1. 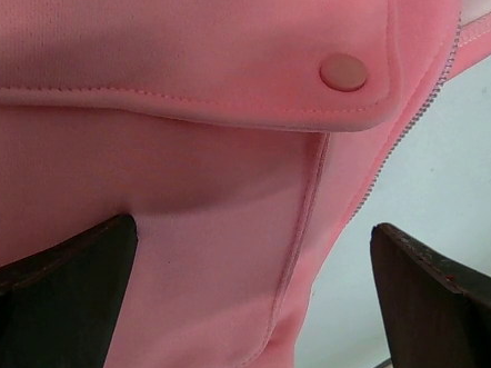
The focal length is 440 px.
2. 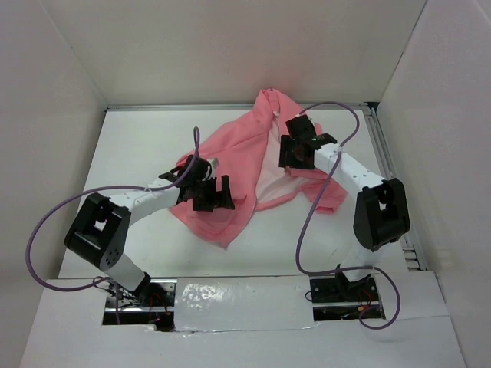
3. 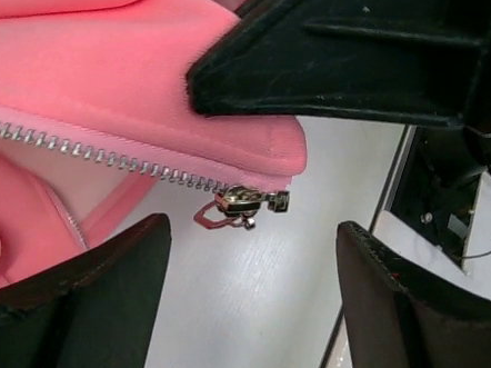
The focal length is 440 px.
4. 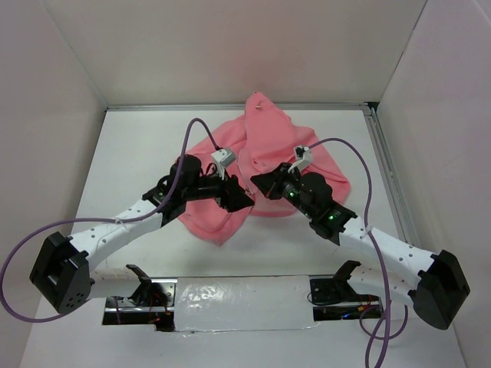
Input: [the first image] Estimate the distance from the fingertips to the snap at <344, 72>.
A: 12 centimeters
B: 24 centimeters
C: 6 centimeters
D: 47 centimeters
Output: C
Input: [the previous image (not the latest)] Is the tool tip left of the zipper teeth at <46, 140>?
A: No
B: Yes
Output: A
